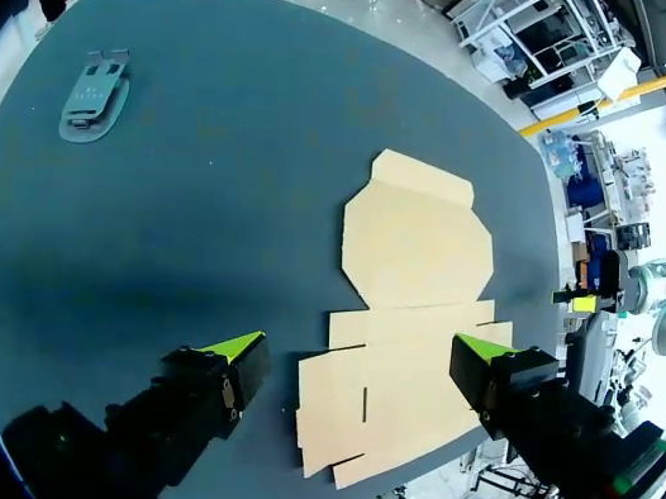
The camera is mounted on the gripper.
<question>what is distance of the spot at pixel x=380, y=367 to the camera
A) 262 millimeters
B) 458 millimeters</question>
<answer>A) 262 millimeters</answer>
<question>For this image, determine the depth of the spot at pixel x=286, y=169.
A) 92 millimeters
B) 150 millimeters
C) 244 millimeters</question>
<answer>C) 244 millimeters</answer>
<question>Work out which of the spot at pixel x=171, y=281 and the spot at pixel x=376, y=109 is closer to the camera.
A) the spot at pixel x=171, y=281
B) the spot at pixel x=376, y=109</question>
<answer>A) the spot at pixel x=171, y=281</answer>
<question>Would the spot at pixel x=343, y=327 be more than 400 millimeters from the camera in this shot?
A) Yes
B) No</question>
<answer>B) No</answer>
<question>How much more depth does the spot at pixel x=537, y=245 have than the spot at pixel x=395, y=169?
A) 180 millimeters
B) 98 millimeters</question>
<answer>A) 180 millimeters</answer>
